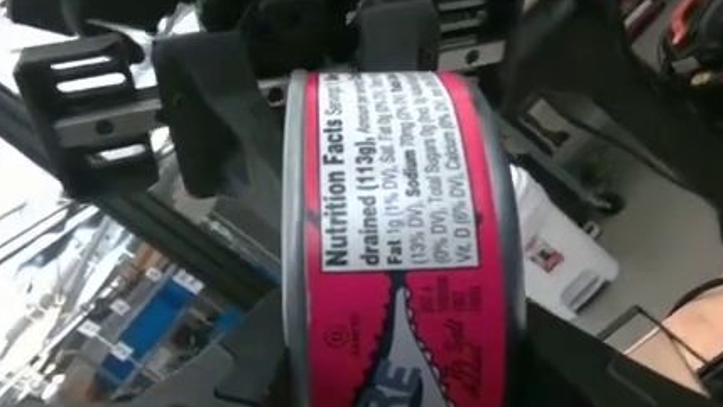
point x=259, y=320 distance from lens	8.1 cm
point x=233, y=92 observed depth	16.9 cm
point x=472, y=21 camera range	22.0 cm
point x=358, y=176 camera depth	8.2 cm
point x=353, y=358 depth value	7.6 cm
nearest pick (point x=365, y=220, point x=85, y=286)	point x=365, y=220
